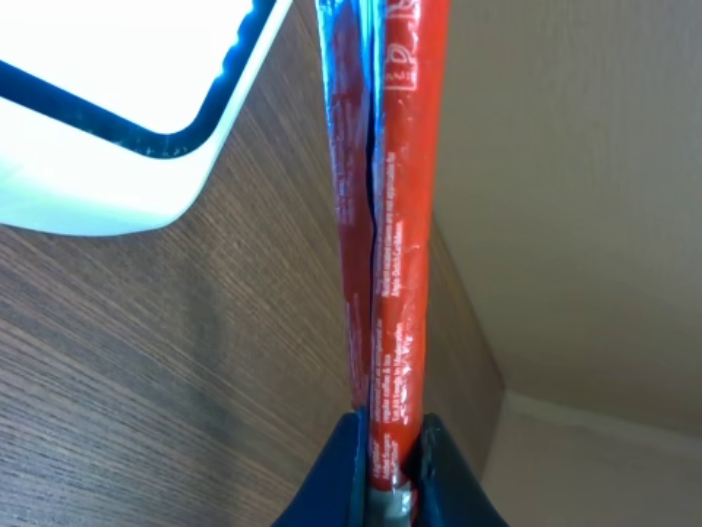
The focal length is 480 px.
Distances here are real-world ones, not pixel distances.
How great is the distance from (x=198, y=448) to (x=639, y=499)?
0.59 m

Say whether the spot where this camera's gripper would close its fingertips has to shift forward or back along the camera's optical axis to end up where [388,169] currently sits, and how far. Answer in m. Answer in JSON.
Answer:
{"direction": "back", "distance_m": 0.027}

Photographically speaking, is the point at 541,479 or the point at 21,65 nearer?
the point at 21,65

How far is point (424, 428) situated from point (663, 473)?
674 millimetres

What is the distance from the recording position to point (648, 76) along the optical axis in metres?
0.24

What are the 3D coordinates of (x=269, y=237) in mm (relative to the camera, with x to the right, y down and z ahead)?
(-43, -14, 260)

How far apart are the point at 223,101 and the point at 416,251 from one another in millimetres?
91

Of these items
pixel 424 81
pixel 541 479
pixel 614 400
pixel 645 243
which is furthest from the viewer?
pixel 541 479

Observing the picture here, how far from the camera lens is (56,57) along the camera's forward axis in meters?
0.10

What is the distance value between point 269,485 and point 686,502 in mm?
562

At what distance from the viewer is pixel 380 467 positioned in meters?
0.08

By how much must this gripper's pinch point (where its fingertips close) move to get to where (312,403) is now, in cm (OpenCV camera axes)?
(-3.3, 5.5, 21.5)

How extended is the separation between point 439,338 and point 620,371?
22.7 centimetres

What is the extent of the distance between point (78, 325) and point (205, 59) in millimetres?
112

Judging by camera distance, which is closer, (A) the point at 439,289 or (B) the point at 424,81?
(B) the point at 424,81

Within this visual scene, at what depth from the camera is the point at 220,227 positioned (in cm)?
23.1

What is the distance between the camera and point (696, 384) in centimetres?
47.1

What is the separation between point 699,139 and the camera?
252 millimetres

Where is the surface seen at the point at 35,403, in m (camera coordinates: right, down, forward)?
(-0.109, 0.048, 0.174)

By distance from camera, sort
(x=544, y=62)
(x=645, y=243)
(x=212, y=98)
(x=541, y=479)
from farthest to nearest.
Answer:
(x=541, y=479), (x=645, y=243), (x=544, y=62), (x=212, y=98)

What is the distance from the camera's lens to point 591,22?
0.747ft

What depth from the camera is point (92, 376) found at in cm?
18.9

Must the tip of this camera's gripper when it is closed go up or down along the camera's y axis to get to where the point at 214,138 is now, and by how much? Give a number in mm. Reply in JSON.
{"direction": "up", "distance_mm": 70}

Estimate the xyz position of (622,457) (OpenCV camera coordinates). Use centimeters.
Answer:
(36.3, 26.0, 60.1)

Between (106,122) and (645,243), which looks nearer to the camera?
(106,122)

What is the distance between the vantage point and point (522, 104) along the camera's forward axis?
0.945 feet

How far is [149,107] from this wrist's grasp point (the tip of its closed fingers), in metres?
0.10
